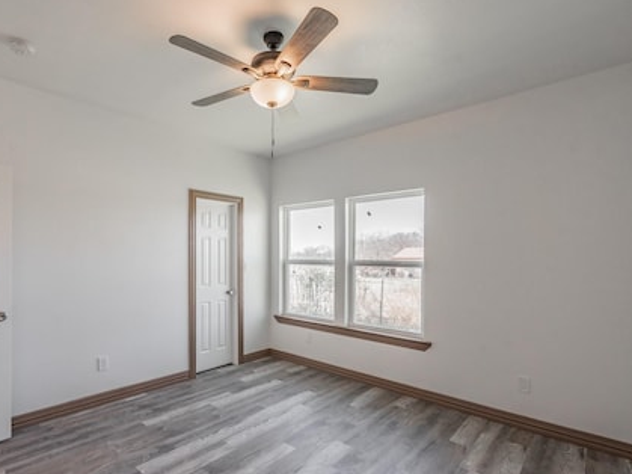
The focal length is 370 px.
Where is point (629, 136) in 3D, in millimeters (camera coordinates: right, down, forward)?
(2029, -638, 2825)

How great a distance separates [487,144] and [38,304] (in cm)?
386

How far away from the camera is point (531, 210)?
124 inches

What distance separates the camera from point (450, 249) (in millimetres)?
3494

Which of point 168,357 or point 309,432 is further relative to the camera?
point 168,357

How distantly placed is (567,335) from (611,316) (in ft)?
0.95

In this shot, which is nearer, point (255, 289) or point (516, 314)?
point (516, 314)

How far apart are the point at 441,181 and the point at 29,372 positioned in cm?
378

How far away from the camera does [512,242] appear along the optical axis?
3.20 meters

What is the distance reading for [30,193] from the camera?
8.72 feet

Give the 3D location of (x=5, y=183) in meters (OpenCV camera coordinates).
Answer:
(-2.20, -0.38, 2.40)

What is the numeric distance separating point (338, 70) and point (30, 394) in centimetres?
334

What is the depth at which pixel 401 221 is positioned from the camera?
392 cm

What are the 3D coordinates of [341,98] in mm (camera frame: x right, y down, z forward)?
(173, -1099, 3172)

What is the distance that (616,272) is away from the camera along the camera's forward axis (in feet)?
9.22

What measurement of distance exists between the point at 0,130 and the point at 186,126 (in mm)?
1548

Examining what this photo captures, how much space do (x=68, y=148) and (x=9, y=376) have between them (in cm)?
182

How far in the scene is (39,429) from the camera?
2.47 meters

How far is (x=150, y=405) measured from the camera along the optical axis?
119 inches

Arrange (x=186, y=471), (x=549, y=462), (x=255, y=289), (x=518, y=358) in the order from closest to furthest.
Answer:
(x=186, y=471) → (x=549, y=462) → (x=518, y=358) → (x=255, y=289)

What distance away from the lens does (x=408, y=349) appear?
366 centimetres

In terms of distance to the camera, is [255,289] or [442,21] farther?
[255,289]

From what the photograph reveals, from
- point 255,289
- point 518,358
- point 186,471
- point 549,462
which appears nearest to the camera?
point 186,471
